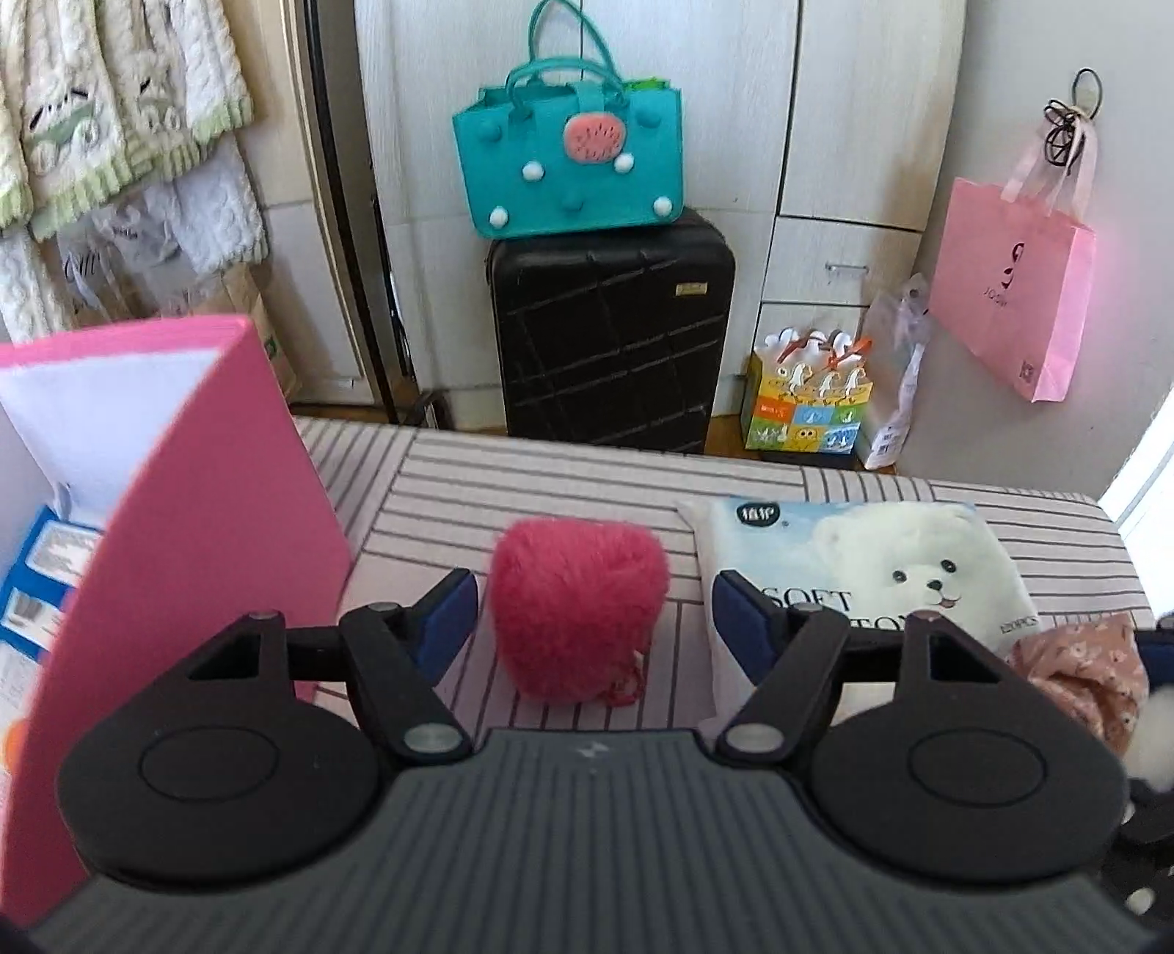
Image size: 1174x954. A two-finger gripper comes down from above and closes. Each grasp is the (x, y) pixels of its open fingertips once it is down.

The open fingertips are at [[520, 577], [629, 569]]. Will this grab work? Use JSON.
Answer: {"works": false, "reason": "too_narrow"}

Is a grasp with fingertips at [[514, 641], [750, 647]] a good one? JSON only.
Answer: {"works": false, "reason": "finger_hits_object"}

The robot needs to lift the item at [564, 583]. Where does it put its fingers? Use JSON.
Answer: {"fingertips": [[462, 625], [696, 627]]}

